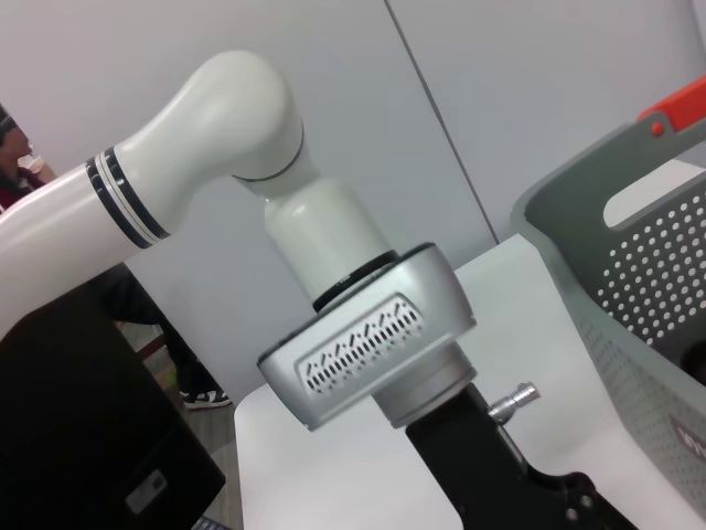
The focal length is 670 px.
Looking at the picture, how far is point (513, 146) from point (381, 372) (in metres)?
0.53

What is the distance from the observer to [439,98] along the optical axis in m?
0.74

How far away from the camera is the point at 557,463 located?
0.49 meters

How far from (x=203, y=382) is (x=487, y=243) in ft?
5.47

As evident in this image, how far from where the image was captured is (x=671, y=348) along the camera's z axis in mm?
506

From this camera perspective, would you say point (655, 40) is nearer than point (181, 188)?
No

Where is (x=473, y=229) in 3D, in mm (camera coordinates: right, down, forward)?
(139, -48, 813)

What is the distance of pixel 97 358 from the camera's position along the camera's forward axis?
28.19 inches

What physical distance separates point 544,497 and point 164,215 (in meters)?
0.24

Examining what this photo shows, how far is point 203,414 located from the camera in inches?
87.45

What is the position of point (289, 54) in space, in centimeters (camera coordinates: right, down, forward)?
(-7.3, -22.2, 69.6)

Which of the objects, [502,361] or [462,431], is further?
[502,361]

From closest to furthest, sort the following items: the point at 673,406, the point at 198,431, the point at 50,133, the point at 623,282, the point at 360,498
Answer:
1. the point at 673,406
2. the point at 623,282
3. the point at 360,498
4. the point at 50,133
5. the point at 198,431

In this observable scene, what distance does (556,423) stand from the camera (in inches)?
20.59

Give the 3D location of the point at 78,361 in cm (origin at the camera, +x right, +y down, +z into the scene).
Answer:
(-29.2, 9.6, 70.0)

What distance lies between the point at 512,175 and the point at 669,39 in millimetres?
230

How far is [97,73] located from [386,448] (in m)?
0.46

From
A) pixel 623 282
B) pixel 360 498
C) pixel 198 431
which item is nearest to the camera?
pixel 623 282

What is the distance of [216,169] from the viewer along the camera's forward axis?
1.146ft

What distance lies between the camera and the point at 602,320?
356 mm

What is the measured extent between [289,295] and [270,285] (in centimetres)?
2.6

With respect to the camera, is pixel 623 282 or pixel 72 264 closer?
pixel 72 264

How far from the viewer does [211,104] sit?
0.33m
